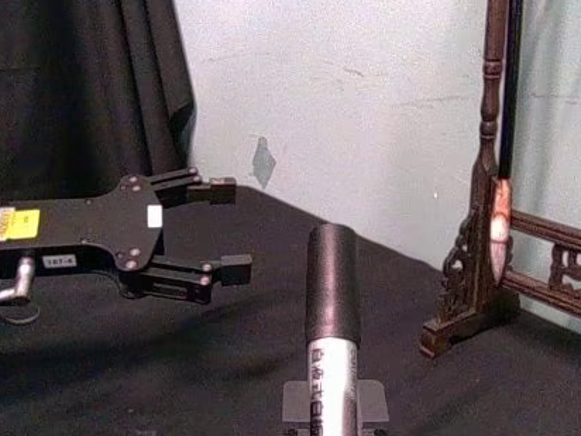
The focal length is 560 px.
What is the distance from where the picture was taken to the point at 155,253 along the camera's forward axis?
0.328 meters

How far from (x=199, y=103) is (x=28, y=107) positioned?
0.879 feet

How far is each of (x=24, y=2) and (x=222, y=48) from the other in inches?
12.36

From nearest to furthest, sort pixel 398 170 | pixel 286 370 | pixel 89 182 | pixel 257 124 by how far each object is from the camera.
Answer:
pixel 286 370
pixel 398 170
pixel 257 124
pixel 89 182

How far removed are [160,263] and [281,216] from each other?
1.341 ft

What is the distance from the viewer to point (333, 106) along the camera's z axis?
2.085ft

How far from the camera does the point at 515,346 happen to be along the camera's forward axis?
0.410 meters

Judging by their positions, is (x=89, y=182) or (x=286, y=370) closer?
(x=286, y=370)

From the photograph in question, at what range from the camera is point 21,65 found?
869 millimetres

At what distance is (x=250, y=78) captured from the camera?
784 millimetres

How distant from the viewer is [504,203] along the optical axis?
1.193 feet

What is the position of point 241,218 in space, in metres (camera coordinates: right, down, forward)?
(-0.063, 0.000, 0.725)

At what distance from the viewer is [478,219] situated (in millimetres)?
389

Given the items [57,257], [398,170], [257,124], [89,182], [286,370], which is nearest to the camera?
[57,257]

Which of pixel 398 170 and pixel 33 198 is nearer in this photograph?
pixel 398 170

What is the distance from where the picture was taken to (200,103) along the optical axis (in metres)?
0.945

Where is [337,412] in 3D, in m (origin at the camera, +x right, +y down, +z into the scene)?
(0.013, 0.053, 0.149)

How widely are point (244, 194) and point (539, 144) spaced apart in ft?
1.568

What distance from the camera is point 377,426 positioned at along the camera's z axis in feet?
0.474

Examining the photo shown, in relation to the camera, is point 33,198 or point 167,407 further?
point 33,198

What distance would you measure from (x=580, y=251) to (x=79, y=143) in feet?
2.714

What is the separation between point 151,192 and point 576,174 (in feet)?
0.982

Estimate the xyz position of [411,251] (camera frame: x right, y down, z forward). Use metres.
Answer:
(0.126, 0.035, 0.574)
